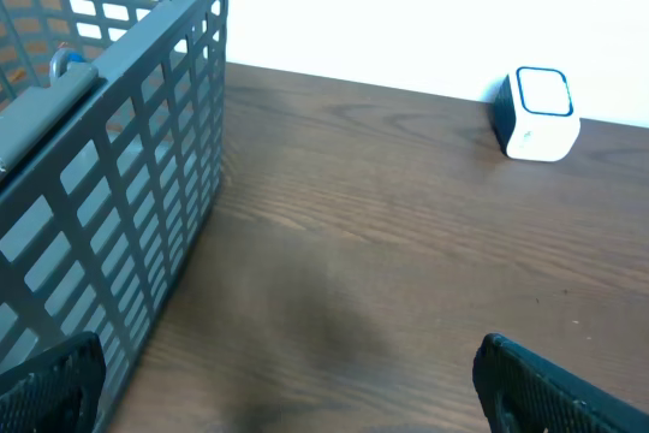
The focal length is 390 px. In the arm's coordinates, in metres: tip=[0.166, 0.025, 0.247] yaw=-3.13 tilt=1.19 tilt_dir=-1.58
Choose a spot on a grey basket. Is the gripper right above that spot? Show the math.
Grey basket: pixel (52, 220)
Going straight down, the gripper lands: below the picture
Offset right in the picture ≈ -0.092 m
Offset up in the picture ≈ 0.064 m
Picture right, in the arm's axes = (cos(yaw), sin(yaw)) = (cos(-3.13), sin(-3.13)) = (-1.000, -0.012)
Picture up, in the arm's axes = (-sin(yaw), cos(yaw)) = (0.012, -1.000)
Move = offset right × picture right + offset up × picture up = -0.092 × (-1.000, -0.012) + 0.064 × (0.012, -1.000) = (0.093, -0.063) m
Goal = tip + move = (0.166, 0.025) + (0.093, -0.063) = (0.259, -0.038) m
Length of the move = √(0.093² + (-0.063)²) = 0.112 m
Lined up (within 0.02 m)? 0.112 ≥ 0.02, so no
